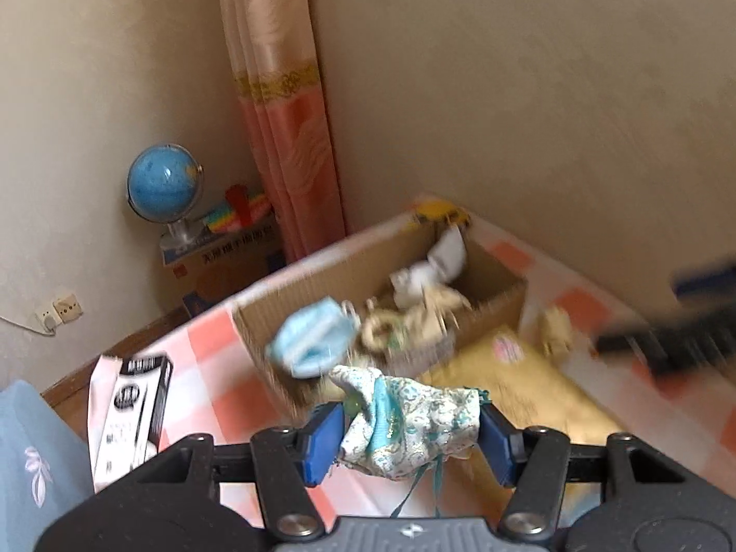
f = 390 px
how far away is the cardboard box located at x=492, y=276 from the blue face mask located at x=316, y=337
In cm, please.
17.3cm.

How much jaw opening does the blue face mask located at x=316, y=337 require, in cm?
6.2cm.

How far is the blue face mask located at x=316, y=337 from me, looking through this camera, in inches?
12.5in.

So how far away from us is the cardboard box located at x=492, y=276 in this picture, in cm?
36.5cm.

